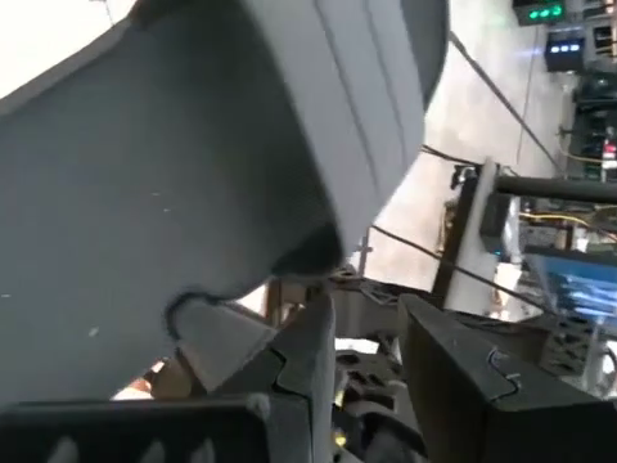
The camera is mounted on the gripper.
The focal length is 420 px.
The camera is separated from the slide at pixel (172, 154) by 122 mm.
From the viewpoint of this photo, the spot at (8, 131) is 106 mm away.
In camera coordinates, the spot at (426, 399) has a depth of 82 mm.
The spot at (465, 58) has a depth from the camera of 3230 mm.
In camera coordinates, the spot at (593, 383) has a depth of 361 mm.
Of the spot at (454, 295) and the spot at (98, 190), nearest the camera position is the spot at (98, 190).
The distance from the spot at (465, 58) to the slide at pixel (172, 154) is 3624 mm.
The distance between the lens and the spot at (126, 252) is 126 mm.
